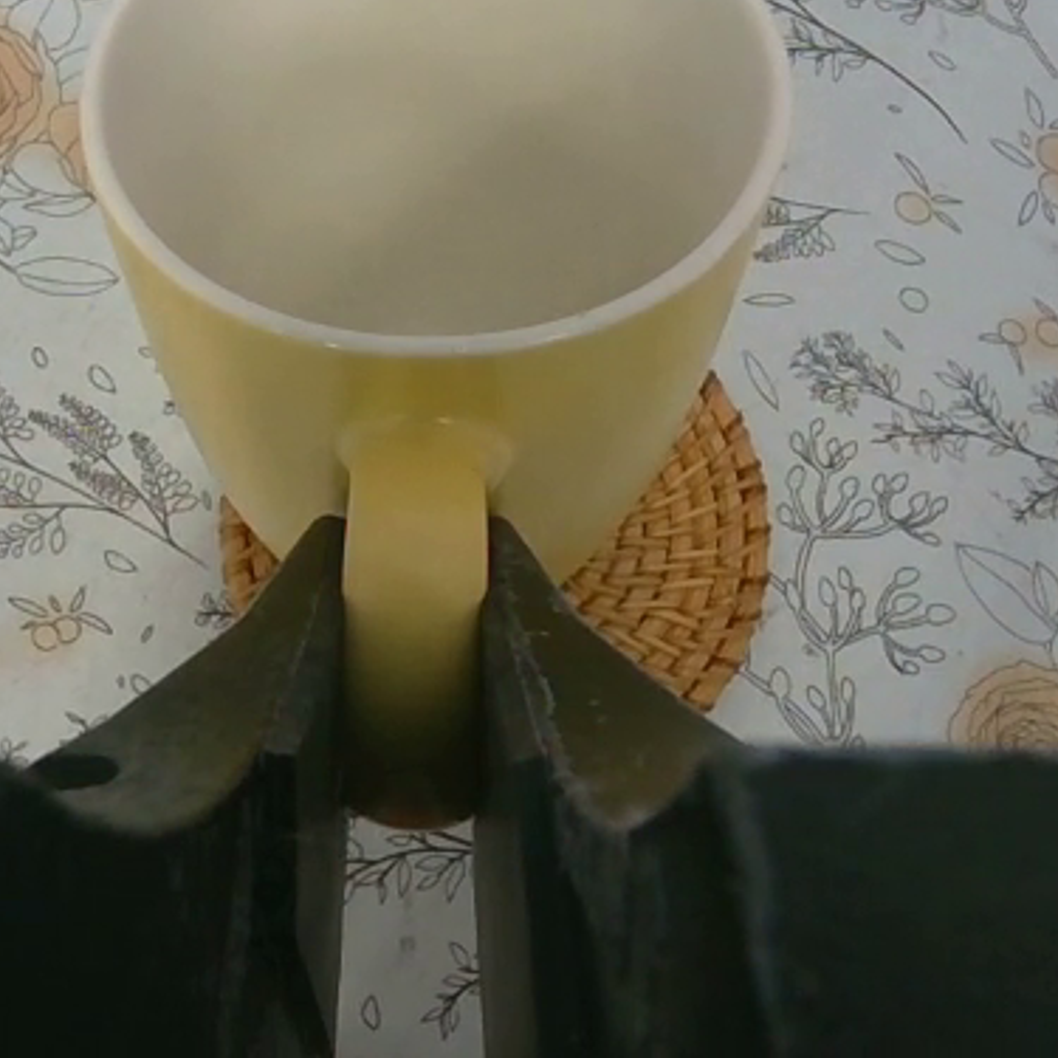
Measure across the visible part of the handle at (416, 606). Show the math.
Real size ≈ 4.0 cm
Endpoints: (411, 828), (421, 424)
Size in the image = √((421 - 411)² + (828 - 424)²) = 404 px
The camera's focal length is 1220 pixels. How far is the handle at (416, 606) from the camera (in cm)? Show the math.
Depth = focal length · real size / size in the image = 1220 · 4.0 / 404 = 12.1 cm
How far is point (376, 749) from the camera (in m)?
0.12
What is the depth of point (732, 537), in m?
0.24
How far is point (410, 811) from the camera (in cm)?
12.2
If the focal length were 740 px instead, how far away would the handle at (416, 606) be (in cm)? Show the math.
Depth = focal length · real size / size in the image = 740 · 4.0 / 404 = 7.3 cm
